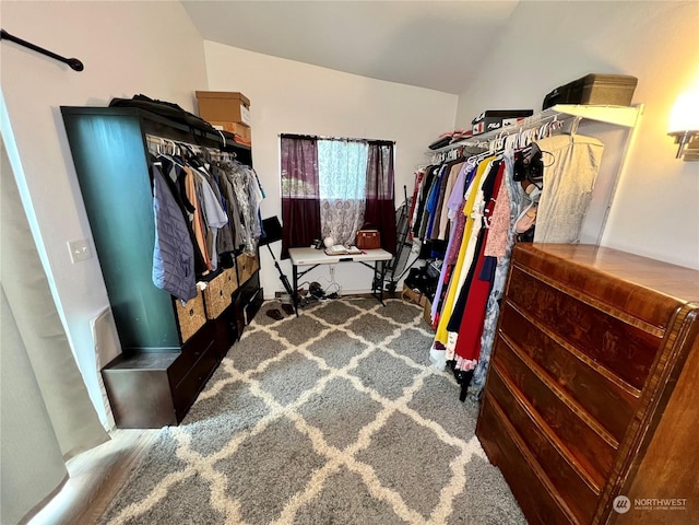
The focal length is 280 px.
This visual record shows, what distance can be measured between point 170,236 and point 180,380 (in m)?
0.87

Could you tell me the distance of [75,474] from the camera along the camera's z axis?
55.4 inches

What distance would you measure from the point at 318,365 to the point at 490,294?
55.9 inches

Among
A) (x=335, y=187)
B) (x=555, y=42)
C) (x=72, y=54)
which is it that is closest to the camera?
(x=72, y=54)

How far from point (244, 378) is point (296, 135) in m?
2.51

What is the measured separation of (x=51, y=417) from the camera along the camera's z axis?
51.1 inches

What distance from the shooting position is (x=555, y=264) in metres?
1.08

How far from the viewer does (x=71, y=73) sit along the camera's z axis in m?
1.40

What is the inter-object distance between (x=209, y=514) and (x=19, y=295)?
1.22 m

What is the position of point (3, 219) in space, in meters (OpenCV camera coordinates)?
(-1.31, -0.16, 1.05)

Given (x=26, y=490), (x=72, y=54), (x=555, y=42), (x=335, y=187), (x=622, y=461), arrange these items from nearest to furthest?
(x=622, y=461)
(x=26, y=490)
(x=72, y=54)
(x=555, y=42)
(x=335, y=187)

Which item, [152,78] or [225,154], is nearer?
[152,78]

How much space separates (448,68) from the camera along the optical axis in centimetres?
276

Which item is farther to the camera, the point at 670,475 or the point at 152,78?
the point at 152,78

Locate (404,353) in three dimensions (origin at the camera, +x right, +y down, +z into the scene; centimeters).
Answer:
(49, 81, 246)

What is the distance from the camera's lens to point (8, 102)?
113 cm

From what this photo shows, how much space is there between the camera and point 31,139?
1226 millimetres

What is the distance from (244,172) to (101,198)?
1.22m

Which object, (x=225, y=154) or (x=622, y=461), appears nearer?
(x=622, y=461)

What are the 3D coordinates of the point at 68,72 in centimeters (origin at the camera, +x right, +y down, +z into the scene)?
(-140, -95, 138)

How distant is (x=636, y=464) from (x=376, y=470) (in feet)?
3.49

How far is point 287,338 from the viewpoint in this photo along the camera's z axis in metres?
2.65

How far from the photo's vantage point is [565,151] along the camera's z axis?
1.39 metres
